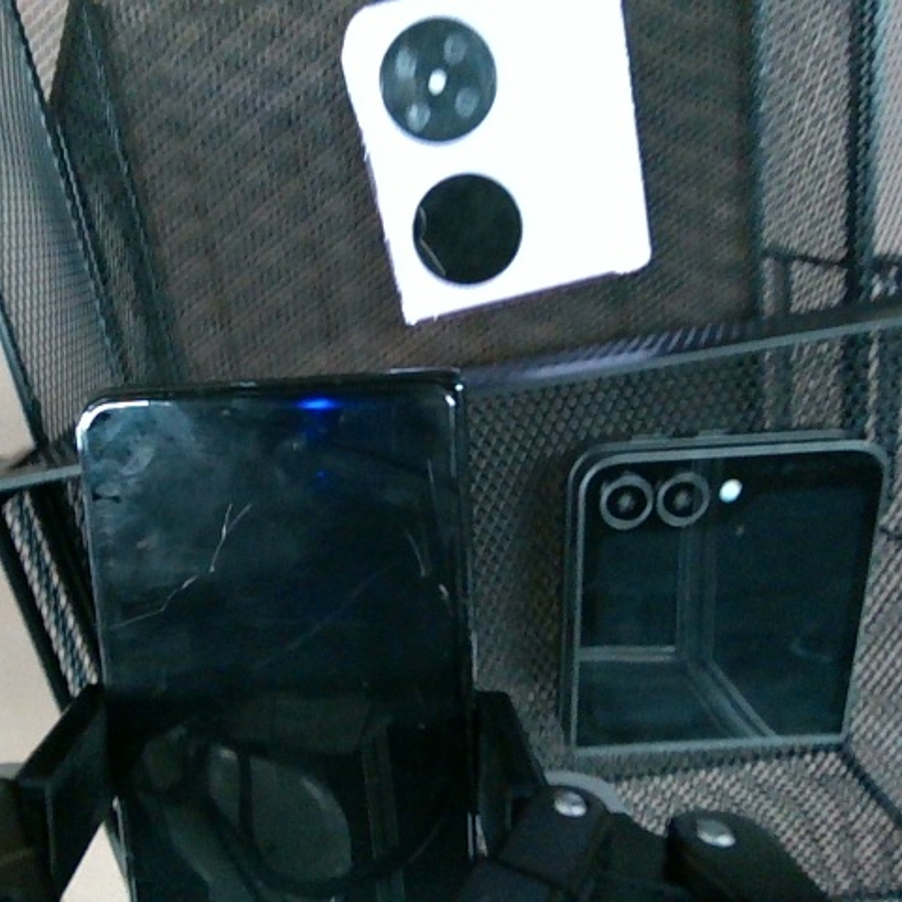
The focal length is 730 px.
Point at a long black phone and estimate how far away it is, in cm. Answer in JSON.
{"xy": [275, 622], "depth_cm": 13.4}
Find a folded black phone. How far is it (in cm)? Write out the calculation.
Location: (722, 592)
Edge pixels: (568, 592), (863, 603)
Apparent size = √((863 − 568)² + (603 − 592)²) = 295 px
Physical size ≈ 7.4 cm
Depth = focal length × physical size / apparent size = 730 × 7.4 / 295 = 18.3 cm
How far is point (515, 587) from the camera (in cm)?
20.1
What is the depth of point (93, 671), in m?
0.19
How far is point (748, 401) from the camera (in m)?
0.30
